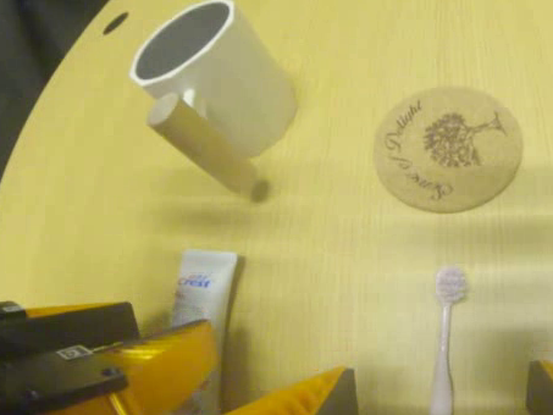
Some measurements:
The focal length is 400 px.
In the real scene, the spot at x=523, y=170 and the spot at x=104, y=126 are separated by 42.7 cm, point to point.
In camera coordinates, the spot at x=354, y=101 has a depth of 26.3 cm.
In this photo, of the spot at x=523, y=170 and the toothbrush located at x=440, y=405, the more distant one is the spot at x=523, y=170.
The spot at x=305, y=236 sits 23.8 cm from the camera.
Comparing the spot at x=104, y=126 and the spot at x=360, y=241, the smaller distance from the camera belongs to the spot at x=360, y=241.
